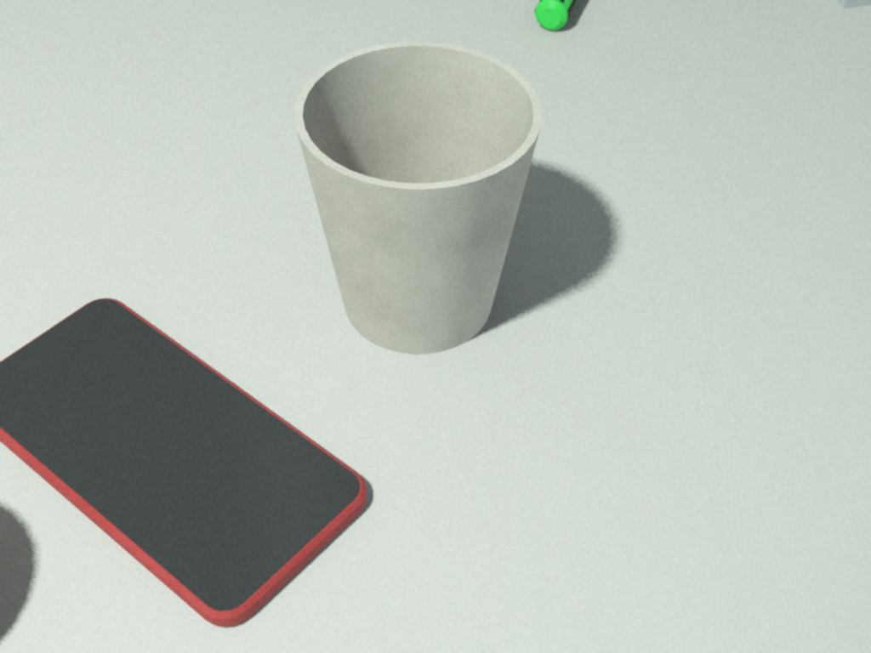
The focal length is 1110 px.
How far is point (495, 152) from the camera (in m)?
0.432
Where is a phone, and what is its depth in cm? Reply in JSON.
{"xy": [173, 459], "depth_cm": 39.5}
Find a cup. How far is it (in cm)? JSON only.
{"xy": [418, 233], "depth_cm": 38.2}
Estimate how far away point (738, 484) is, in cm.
40.1
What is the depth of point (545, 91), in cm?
56.6
